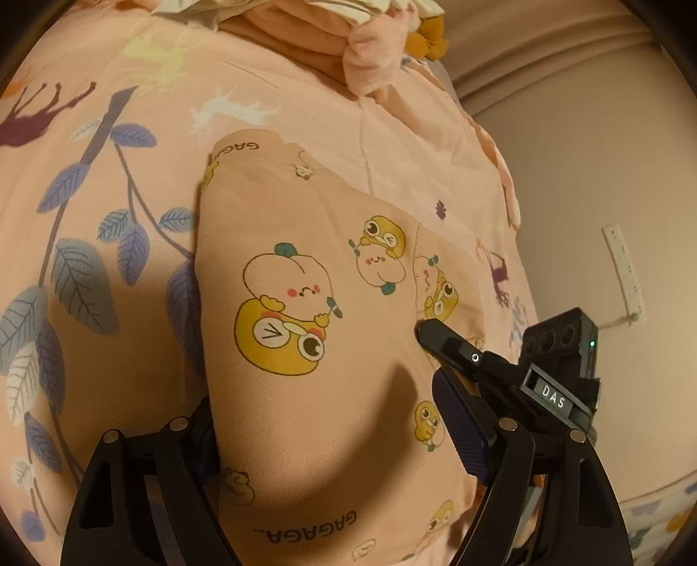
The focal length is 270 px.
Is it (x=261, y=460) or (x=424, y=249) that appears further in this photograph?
(x=424, y=249)

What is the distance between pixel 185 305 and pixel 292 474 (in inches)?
2.97

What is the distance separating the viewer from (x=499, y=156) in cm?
53.0

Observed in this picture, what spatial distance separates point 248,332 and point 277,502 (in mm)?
57

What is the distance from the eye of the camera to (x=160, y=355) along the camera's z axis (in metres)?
0.082

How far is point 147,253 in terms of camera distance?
8.7 cm

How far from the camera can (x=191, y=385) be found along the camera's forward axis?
0.089m

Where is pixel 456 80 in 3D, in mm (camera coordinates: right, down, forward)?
(543, -1089, 921)

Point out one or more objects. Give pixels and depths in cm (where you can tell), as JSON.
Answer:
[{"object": "small peach garment", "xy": [314, 331], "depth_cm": 9.8}, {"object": "pink bed cover", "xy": [130, 173]}, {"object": "beige wall", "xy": [588, 173]}]

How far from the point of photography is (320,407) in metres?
0.087

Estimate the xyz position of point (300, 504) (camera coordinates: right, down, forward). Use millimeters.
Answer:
(-15, 67, 68)

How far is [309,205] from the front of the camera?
0.396 ft

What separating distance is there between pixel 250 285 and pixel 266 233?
24mm

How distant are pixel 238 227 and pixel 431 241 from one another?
13.4 centimetres

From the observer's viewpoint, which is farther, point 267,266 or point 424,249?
point 424,249

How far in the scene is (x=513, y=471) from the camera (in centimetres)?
5.2

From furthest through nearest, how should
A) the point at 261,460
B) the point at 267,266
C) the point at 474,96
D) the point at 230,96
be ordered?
the point at 474,96
the point at 230,96
the point at 267,266
the point at 261,460

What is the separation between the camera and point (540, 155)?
2.912ft
